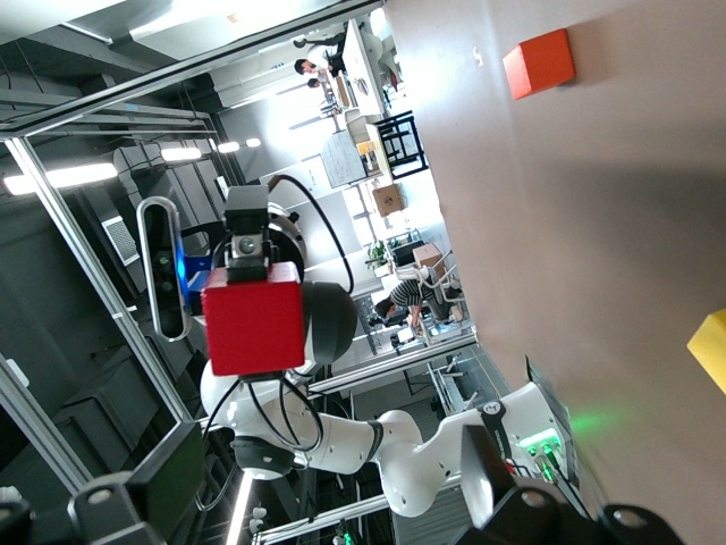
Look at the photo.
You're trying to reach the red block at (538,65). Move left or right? right
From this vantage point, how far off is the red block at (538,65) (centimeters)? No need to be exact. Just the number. 44
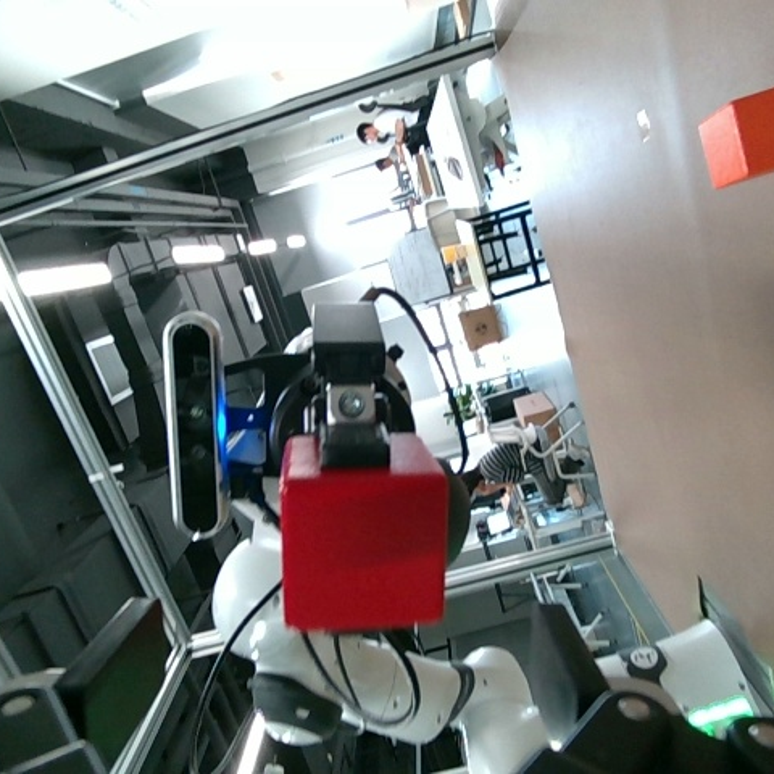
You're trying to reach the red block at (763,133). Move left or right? right
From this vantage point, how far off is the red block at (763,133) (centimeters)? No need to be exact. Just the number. 40
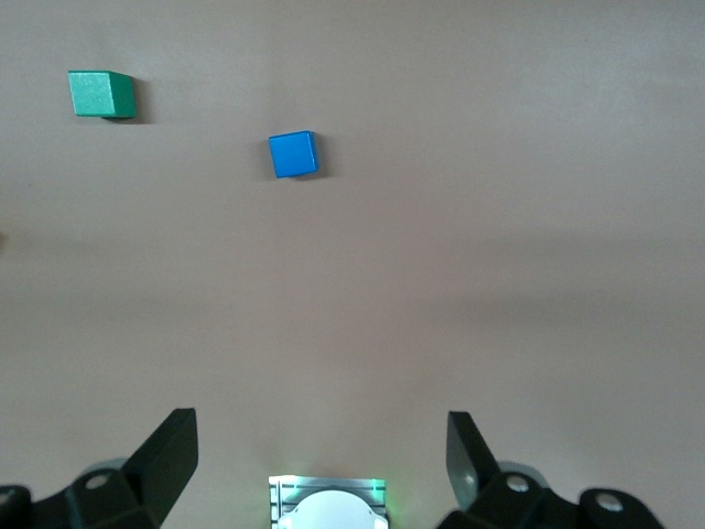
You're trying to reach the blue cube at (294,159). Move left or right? left
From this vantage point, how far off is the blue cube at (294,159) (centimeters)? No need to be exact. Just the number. 52
